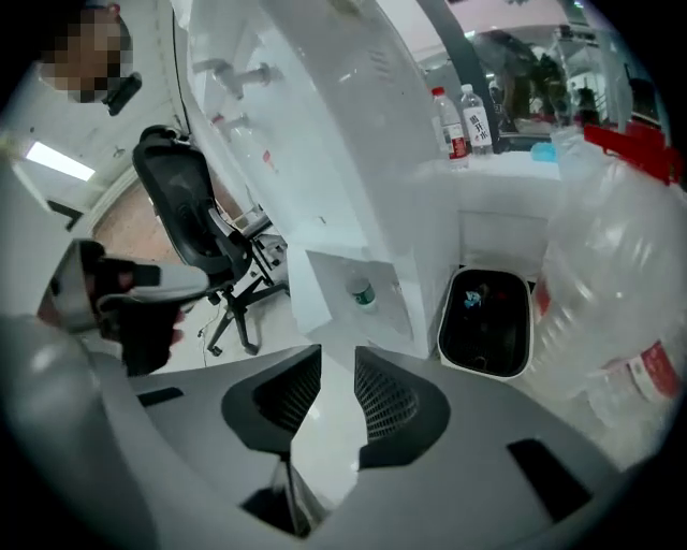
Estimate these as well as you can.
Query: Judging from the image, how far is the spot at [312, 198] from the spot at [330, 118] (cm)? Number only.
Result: 14.2
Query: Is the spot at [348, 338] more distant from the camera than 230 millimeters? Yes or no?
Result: yes
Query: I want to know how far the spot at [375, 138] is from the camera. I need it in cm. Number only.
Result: 12.0
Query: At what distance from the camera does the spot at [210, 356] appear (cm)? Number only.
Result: 84.3
